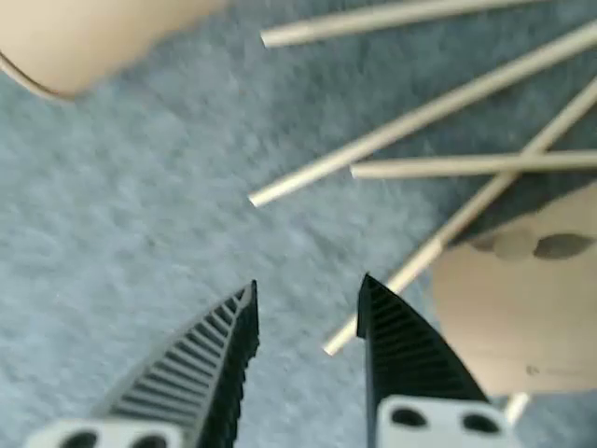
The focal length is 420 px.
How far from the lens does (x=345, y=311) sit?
8.69 inches

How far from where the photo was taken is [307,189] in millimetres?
204

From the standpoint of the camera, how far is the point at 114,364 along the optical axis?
249 millimetres

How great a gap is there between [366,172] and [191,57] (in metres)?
0.094

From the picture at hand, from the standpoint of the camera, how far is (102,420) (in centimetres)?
7.6

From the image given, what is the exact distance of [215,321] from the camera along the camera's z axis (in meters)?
0.107

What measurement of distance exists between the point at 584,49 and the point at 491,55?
3.6 cm

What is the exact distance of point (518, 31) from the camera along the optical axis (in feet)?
0.569

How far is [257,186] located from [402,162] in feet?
0.226

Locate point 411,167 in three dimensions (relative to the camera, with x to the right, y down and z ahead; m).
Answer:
(0.056, -0.023, 0.193)

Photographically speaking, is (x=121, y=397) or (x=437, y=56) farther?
(x=437, y=56)

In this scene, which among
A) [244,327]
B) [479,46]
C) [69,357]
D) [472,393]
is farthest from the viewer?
[69,357]

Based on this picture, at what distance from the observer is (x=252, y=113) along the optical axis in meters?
0.194

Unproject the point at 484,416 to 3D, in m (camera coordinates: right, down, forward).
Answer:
(0.033, 0.034, 0.072)

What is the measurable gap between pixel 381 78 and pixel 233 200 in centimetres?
8.9

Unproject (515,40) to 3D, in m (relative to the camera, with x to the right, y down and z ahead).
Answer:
(0.093, -0.073, 0.175)

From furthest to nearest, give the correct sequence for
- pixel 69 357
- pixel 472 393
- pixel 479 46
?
pixel 69 357, pixel 479 46, pixel 472 393

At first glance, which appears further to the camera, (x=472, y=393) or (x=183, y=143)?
(x=183, y=143)

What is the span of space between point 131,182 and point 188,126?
1.70 inches

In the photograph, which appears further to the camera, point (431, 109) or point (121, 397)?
point (431, 109)

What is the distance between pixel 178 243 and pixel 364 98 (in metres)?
0.117

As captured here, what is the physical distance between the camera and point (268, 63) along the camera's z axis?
0.186 meters

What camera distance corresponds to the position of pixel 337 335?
0.225 metres
